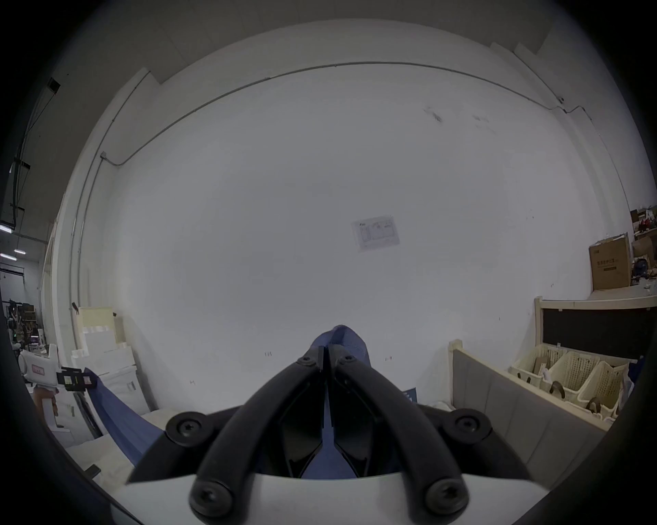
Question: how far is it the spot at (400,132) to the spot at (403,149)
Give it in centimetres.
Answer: Around 15.9 centimetres, point to point.

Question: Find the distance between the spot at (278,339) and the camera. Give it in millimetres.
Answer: Depth: 927 millimetres.

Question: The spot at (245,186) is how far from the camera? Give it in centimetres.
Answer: I'd estimate 105.3 centimetres.

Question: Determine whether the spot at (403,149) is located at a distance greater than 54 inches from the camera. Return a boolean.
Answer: False

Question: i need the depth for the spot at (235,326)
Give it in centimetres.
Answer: I'd estimate 95.1 centimetres.

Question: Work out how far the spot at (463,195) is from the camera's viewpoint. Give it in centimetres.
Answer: About 94.1 centimetres.

